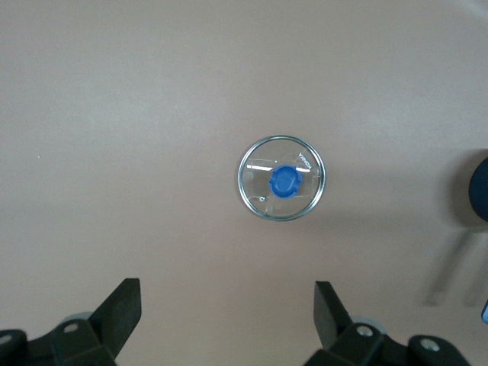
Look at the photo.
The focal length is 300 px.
teleop here, will the blue knob at pixel (285, 181) fit between the pads at 3 centimeters open? True or false?
=> False.
Depth to the blue knob at pixel (285, 181), please. [cm] Digits only.
=> 54.1
